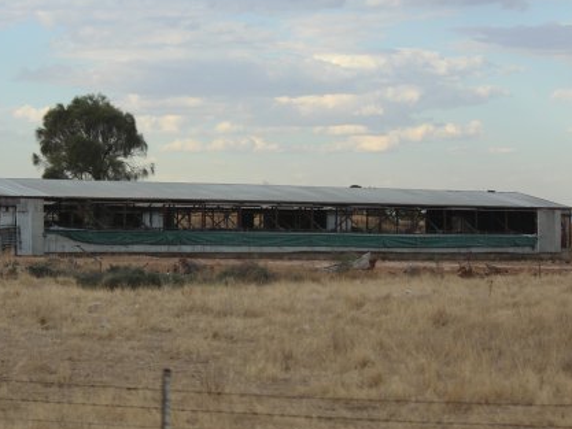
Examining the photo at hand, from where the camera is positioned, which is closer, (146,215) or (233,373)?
(233,373)

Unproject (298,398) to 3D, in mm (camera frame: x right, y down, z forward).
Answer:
(150, 2225, 13483)

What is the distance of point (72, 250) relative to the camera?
51.6 metres

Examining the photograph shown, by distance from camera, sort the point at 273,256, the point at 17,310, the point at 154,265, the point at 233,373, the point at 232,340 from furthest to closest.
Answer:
the point at 273,256
the point at 154,265
the point at 17,310
the point at 232,340
the point at 233,373

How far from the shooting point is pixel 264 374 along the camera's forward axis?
1599 cm

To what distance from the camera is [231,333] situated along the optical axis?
20784 mm

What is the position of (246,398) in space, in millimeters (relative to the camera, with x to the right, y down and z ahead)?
(-490, 2265, 13715)

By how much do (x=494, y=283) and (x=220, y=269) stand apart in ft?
33.7

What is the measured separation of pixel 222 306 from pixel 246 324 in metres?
3.19

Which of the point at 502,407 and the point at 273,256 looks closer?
the point at 502,407

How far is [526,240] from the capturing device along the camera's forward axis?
62861mm

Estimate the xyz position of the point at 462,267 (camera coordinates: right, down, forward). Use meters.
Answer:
(6.52, 1.97, 41.27)

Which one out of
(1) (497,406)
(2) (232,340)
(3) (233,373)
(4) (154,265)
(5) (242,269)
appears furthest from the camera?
(4) (154,265)

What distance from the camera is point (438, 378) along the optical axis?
48.9 ft

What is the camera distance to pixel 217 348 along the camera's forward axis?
19.1 m

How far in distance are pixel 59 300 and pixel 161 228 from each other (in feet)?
94.3

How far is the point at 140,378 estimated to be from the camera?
51.4ft

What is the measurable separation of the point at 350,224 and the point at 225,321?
37.5 meters

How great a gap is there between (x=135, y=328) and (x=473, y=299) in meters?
9.23

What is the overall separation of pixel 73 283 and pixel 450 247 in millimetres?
32275

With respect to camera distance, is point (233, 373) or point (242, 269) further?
point (242, 269)

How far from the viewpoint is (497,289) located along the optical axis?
101 feet

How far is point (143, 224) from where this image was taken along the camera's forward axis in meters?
55.6
